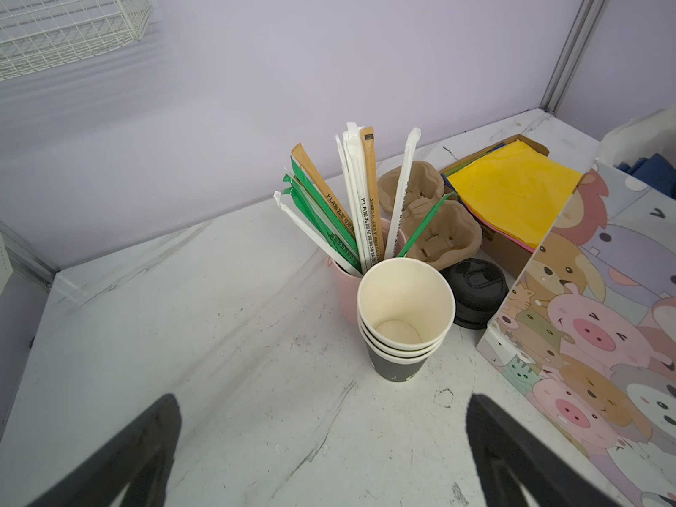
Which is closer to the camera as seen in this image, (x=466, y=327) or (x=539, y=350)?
(x=539, y=350)

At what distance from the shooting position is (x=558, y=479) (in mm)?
65

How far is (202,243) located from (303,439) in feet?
1.229

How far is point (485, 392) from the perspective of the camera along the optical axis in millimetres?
345

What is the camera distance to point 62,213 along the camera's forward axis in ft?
1.619

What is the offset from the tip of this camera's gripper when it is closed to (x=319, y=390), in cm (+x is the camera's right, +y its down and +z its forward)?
(-2.1, 11.2, 26.5)

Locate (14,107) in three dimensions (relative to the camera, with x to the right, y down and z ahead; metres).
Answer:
(-0.457, -0.192, 0.380)

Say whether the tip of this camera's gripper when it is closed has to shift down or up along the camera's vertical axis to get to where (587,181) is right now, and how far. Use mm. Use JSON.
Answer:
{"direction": "up", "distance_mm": 90}

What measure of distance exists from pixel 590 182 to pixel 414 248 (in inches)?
10.06

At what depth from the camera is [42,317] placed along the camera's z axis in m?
0.467

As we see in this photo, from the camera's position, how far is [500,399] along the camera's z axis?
341 mm

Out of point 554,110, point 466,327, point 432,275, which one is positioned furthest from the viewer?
point 554,110

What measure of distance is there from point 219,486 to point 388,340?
0.251 m

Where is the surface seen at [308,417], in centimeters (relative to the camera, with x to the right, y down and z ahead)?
(-3.7, 18.4, 34.4)

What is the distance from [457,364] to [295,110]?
1.545 ft

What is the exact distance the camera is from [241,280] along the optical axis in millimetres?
476

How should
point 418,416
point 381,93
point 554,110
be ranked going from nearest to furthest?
1. point 418,416
2. point 381,93
3. point 554,110

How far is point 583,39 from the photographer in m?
0.626

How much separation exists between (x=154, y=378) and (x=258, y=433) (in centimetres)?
17.3

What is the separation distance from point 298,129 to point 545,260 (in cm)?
46.3

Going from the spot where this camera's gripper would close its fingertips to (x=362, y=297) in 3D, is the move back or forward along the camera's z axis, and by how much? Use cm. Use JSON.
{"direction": "forward", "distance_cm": 18.3}

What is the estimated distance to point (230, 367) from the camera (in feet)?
1.271

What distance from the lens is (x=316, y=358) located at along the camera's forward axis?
0.386m

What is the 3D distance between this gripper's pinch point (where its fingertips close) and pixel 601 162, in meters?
0.196

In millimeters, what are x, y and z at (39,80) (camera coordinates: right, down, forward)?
(-410, -223, 371)

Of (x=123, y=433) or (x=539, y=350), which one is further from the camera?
(x=539, y=350)
